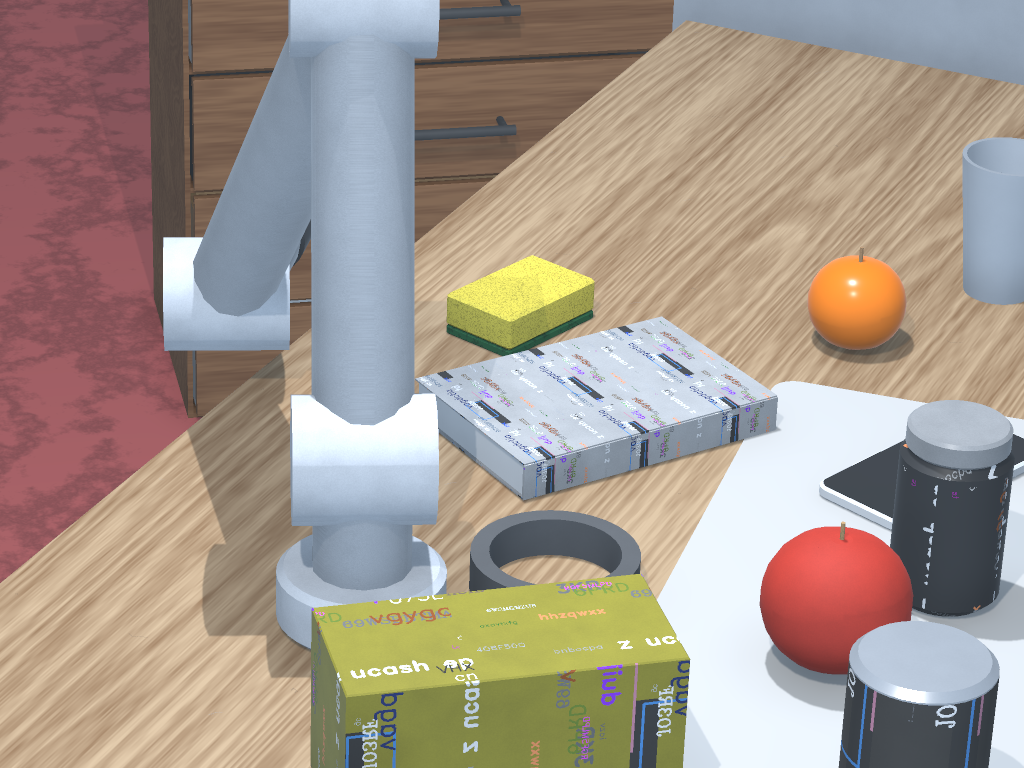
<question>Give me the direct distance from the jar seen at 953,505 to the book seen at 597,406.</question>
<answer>0.29m</answer>
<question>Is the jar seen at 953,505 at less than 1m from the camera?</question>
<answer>no</answer>
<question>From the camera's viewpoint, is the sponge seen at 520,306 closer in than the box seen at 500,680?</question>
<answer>no</answer>
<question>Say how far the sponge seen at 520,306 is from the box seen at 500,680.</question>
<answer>0.57m</answer>
